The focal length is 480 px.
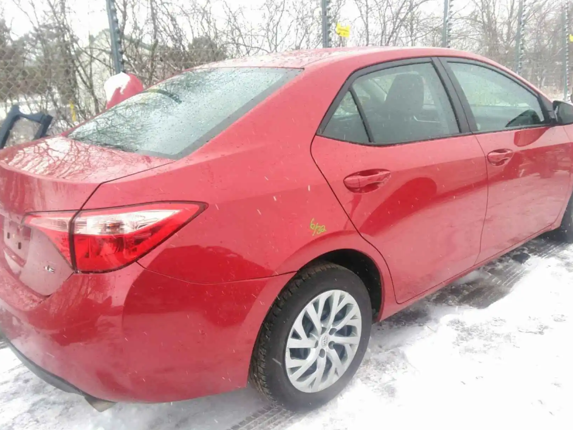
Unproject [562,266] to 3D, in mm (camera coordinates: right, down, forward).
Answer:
(2125, 400, 3604)

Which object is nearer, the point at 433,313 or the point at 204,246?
the point at 204,246

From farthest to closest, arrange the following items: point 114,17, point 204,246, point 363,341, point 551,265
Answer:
point 114,17
point 551,265
point 363,341
point 204,246

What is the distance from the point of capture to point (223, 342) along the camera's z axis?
1820 millimetres

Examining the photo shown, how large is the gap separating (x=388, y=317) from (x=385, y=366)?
27 centimetres

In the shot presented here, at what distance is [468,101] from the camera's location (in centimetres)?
289

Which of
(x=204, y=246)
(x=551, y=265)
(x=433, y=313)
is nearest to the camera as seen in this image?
(x=204, y=246)

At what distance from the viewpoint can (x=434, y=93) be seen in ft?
9.13

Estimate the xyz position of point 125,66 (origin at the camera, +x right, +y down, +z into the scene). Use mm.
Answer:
(-1931, -1772, 5797)

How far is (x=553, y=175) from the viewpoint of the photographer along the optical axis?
136 inches

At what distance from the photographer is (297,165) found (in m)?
1.98

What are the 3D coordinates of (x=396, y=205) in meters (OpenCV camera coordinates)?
(0.54, -0.05, 2.32)

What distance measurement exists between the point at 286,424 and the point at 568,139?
3.00m

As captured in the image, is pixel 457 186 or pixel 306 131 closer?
pixel 306 131

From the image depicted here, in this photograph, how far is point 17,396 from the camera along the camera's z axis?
96.1 inches

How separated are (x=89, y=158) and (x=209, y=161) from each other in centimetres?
54

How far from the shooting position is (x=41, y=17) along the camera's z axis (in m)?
5.57

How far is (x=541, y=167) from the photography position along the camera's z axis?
3.29 metres

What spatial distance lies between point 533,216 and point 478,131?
966 mm

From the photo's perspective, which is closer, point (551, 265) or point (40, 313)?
point (40, 313)

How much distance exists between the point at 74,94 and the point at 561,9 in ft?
51.6

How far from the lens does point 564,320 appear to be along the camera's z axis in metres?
2.85

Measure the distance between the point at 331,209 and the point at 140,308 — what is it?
878mm
